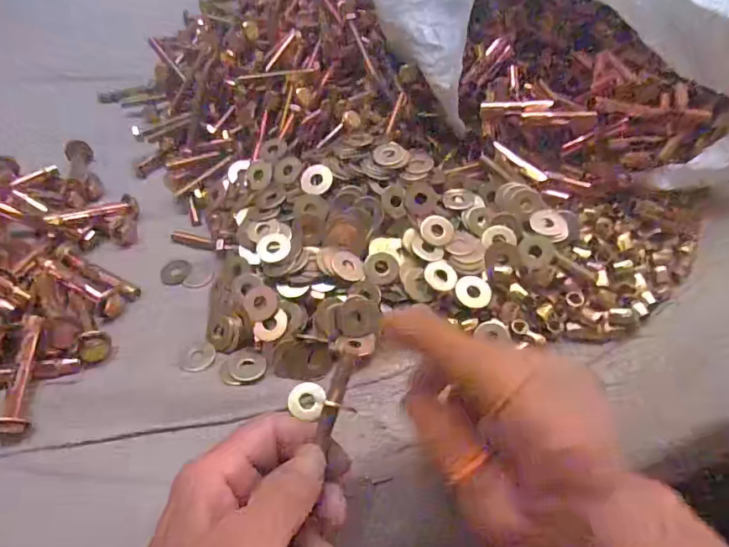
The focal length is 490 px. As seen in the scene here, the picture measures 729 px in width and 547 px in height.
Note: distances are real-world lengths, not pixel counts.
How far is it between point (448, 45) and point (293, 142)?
12.4 cm

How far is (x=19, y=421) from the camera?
252 millimetres

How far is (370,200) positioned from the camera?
310mm

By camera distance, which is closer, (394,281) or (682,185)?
(394,281)

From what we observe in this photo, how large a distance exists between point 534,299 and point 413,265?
0.073m

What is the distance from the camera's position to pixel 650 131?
33.1cm

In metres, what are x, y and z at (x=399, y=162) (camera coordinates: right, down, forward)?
(0.023, -0.073, 0.320)

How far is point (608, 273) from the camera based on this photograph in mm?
303

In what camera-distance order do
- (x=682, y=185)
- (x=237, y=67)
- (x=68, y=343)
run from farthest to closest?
(x=237, y=67), (x=682, y=185), (x=68, y=343)

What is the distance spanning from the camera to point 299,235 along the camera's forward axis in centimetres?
29.9

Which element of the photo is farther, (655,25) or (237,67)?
(237,67)

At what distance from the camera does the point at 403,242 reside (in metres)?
0.308

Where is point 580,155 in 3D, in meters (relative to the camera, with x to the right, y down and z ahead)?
(0.147, -0.080, 0.340)

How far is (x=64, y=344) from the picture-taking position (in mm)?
276

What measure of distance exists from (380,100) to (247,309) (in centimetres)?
19.6

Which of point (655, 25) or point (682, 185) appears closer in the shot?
point (655, 25)

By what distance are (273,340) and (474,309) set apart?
12.0 cm

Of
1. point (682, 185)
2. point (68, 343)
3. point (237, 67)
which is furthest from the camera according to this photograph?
point (237, 67)

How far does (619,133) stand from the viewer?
13.16 inches

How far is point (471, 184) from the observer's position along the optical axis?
33.4 centimetres

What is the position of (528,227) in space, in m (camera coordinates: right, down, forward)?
(0.103, -0.029, 0.311)

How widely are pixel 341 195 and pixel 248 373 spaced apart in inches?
4.81

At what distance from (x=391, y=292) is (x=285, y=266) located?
66 mm
